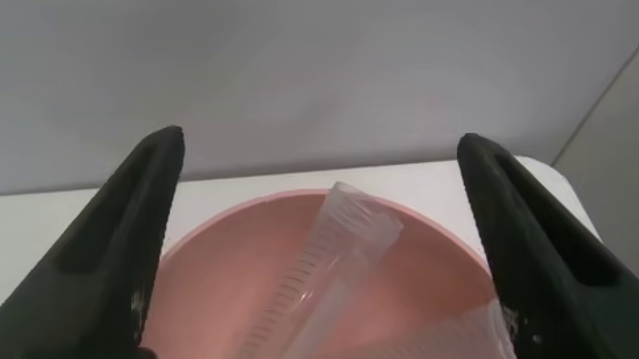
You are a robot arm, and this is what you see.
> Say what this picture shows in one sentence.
A robot or hand-held gripper's two dark fingers are positioned over a pink bowl-like container holding clear, ridged items.
> distance the bowl seen at (210, 305) and the spot at (98, 126)
Use cm. Tell me briefly.
12.1 cm or so.
> Depth-wise, the spot at (553, 73) or the bowl seen at (210, 305): which comes first? Tell me briefly.
The bowl seen at (210, 305).
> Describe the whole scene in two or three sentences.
A round pink container, like a bowl, sits on a white surface in front of a plain grey wall. Inside it is a clear, ridged object that looks like a plastic tube or bottle, and part of another translucent ridged object shows at the lower right. Two dark gripper fingers reach in from the left and right edges.
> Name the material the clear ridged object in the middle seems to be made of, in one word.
Plastic
> Looking at this photo, what's the depth of the spot at (411, 156)? Use cm. Tell me briefly.
Around 28.6 cm.
